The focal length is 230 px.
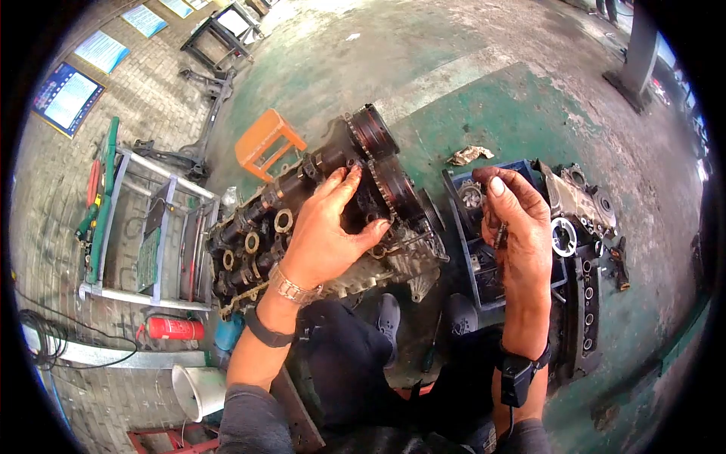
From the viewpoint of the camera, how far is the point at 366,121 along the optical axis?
0.927ft

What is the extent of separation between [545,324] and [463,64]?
1.269 metres

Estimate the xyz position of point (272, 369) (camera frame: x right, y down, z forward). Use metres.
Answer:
(-0.130, 0.195, 0.269)

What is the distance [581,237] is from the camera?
0.536 meters

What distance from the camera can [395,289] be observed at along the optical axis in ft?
2.560

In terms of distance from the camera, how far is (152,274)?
27.07 inches

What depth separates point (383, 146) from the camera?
0.283 m

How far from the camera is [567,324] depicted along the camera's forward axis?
48.7 centimetres

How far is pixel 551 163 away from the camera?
2.127 ft

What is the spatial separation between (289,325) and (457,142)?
0.882m

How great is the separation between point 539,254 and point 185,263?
1.568m

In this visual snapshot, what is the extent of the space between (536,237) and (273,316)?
279 millimetres

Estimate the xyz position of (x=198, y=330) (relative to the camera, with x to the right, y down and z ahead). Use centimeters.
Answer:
(-92.5, 55.0, 96.9)

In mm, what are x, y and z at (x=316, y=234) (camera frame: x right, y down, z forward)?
(-46, 2, 228)

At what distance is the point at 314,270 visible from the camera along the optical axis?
0.756 feet

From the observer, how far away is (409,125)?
94.8 cm
